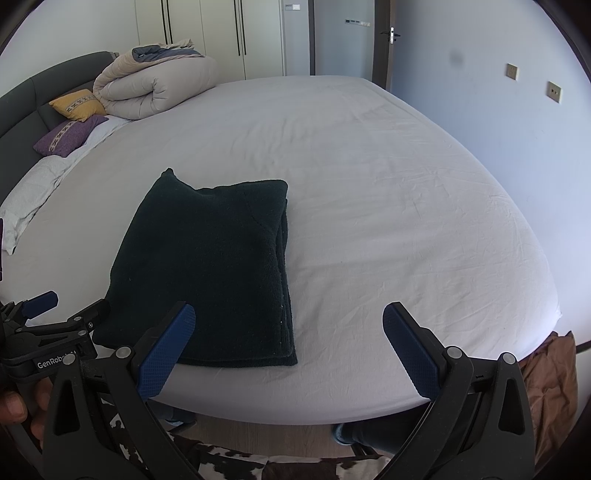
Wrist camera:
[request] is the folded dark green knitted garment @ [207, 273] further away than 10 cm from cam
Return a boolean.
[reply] true
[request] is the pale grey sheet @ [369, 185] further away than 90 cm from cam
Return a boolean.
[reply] false
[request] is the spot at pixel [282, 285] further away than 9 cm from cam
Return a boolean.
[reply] true
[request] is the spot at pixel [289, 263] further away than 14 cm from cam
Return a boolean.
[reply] true
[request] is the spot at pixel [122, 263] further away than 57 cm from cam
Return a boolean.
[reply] false
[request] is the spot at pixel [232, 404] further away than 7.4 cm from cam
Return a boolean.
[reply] true
